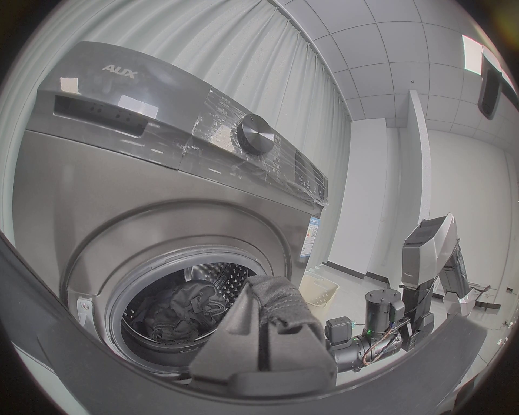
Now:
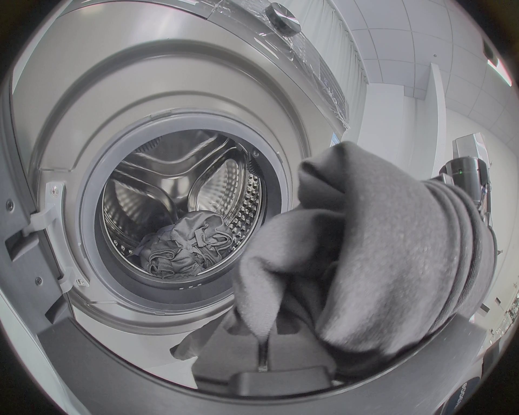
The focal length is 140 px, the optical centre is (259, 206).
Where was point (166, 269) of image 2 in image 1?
[169, 338]
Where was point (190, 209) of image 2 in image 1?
[187, 279]
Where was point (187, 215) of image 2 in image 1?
[184, 286]
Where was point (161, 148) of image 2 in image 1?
hidden
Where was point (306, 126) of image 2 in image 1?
[282, 227]
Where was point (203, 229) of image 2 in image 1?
[198, 298]
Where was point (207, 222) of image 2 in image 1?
[202, 291]
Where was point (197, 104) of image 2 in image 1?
[185, 247]
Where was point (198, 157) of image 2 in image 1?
hidden
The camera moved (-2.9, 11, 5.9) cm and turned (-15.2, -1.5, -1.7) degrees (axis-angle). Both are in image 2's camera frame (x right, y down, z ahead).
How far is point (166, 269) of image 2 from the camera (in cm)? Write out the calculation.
Match in image 1: (169, 338)
Lens distortion: too large to triangulate
Depth by eye ~ 23.4 cm
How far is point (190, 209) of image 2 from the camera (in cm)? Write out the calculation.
Match in image 1: (187, 279)
Lens distortion: too large to triangulate
Depth by eye ~ 42.2 cm
